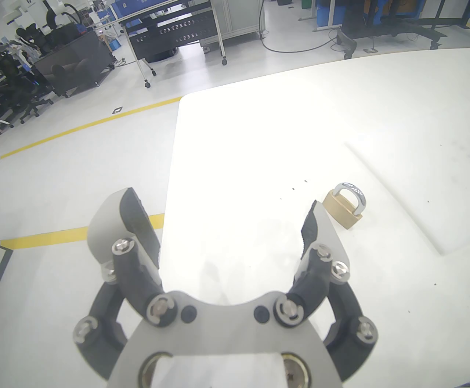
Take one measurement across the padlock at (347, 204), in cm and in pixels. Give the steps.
True size ≈ 4.4 cm
Edges: (332, 189), (361, 218)
Apparent size = √((361 - 332)² + (218 - 189)²) = 41 px
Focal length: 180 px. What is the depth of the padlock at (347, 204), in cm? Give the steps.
Depth = focal length · true size / apparent size = 180 · 4.4 / 41 = 19.3 cm
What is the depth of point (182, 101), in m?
0.459
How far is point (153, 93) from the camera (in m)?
2.165
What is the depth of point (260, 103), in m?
0.388
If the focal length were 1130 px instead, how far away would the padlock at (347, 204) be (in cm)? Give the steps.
Depth = focal length · true size / apparent size = 1130 · 4.4 / 41 = 121.3 cm
